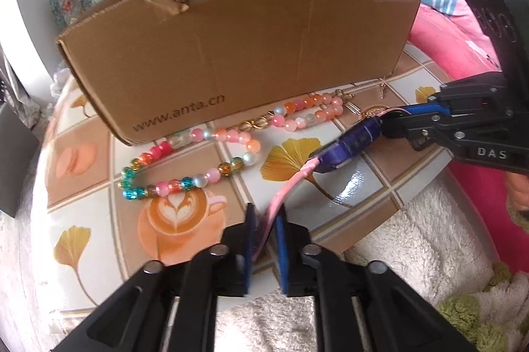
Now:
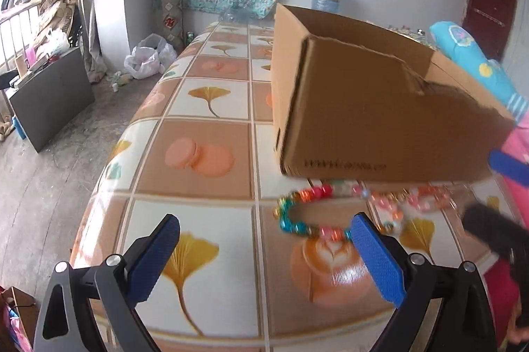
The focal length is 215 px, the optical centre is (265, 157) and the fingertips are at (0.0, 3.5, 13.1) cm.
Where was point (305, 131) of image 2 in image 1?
[110, 105]
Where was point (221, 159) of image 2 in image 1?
[88, 154]
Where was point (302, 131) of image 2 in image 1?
[107, 106]
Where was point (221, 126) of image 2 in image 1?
[89, 125]
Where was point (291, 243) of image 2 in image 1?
[138, 209]
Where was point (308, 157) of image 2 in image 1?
[134, 124]
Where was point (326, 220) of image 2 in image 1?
[166, 176]
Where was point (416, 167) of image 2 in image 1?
[273, 81]
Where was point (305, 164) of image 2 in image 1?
[136, 130]
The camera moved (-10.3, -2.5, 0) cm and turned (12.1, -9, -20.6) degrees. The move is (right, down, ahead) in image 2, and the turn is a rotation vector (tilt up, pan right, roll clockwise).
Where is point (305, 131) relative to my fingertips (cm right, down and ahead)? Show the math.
Same point in image 1: (110, 105)
Lens distortion: too large to triangulate
Estimated depth ≈ 14.9 cm
Right of the camera = (x - centre x) × depth / focal length = (305 - 265) × 14.9 / 215 = 2.8 cm
Down from the camera = (y - centre y) × depth / focal length = (131 - 157) × 14.9 / 215 = -1.8 cm
From the fingertips = (right, down, depth) - fingertips = (2.8, -1.8, 14.9) - (0.0, 3.5, 13.1) = (2.8, -5.3, 1.8) cm
Between the fingers? no
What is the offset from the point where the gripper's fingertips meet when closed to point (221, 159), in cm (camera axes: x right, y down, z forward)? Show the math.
Same point in image 1: (88, 154)
Lens distortion: too large to triangulate
Estimated depth ≈ 18.6 cm
Right of the camera = (x - centre x) × depth / focal length = (221 - 265) × 18.6 / 215 = -3.8 cm
Down from the camera = (y - centre y) × depth / focal length = (159 - 157) × 18.6 / 215 = 0.2 cm
From the fingertips = (right, down, depth) - fingertips = (-3.8, 0.2, 18.6) - (0.0, 3.5, 13.1) = (-3.8, -3.3, 5.5) cm
Between the fingers? no
